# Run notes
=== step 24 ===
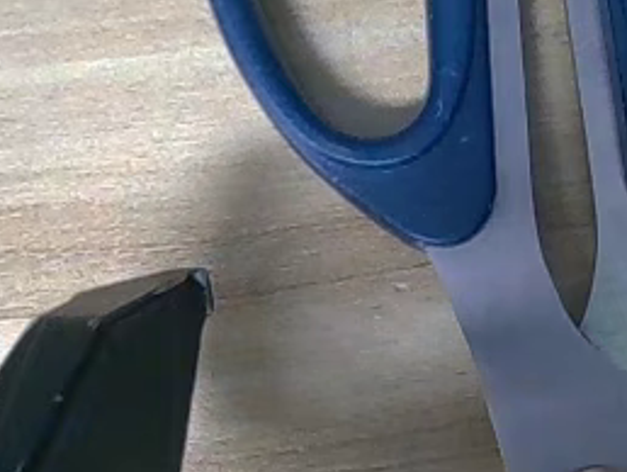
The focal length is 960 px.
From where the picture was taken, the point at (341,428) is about 11 centimetres away.
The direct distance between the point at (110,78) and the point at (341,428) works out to 5 centimetres.
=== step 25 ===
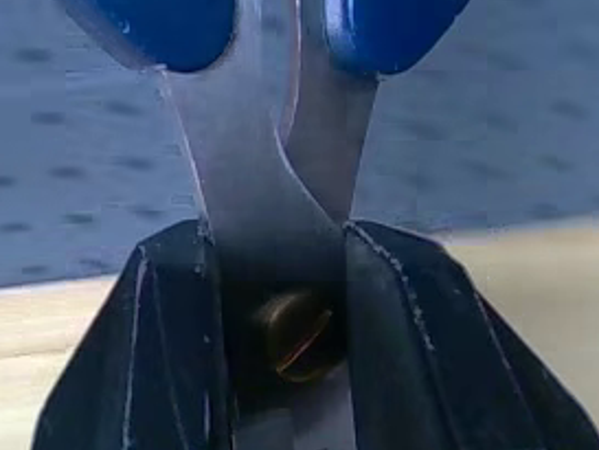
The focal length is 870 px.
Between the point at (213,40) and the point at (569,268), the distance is 26 centimetres.
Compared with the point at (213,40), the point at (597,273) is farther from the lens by 24 centimetres.
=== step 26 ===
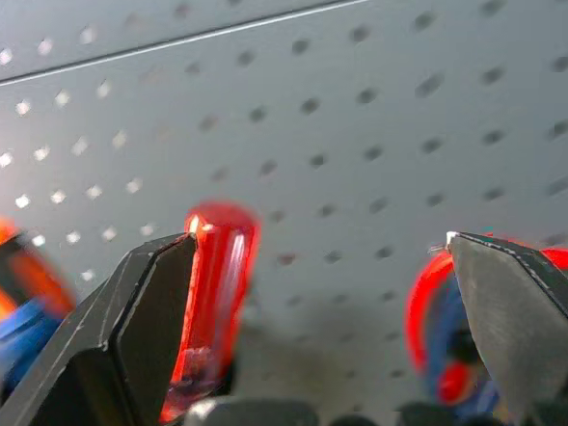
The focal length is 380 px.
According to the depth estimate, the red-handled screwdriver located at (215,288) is 12 centimetres from the camera.
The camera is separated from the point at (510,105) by 14 centimetres.
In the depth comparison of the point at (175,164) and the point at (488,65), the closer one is the point at (488,65).
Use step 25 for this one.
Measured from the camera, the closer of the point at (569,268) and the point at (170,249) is the point at (170,249).
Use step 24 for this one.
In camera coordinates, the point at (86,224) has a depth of 12 centimetres.
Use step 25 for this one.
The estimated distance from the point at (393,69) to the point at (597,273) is 25 centimetres.
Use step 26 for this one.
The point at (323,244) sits 18 centimetres from the camera.
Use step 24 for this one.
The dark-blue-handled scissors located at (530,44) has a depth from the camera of 11 centimetres.
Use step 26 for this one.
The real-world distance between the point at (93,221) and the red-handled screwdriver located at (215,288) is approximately 12 centimetres.
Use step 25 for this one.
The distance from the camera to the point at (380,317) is 9 centimetres.
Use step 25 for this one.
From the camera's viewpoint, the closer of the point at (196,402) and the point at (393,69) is the point at (196,402).
